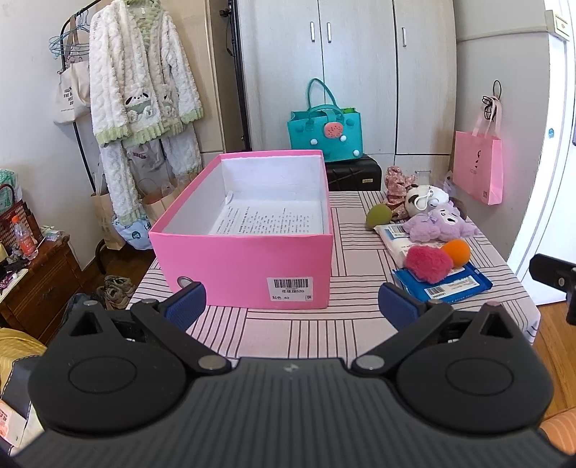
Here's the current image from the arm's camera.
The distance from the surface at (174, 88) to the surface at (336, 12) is 803 millimeters.
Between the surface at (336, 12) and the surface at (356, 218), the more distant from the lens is the surface at (336, 12).
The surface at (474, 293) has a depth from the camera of 291 millimeters.
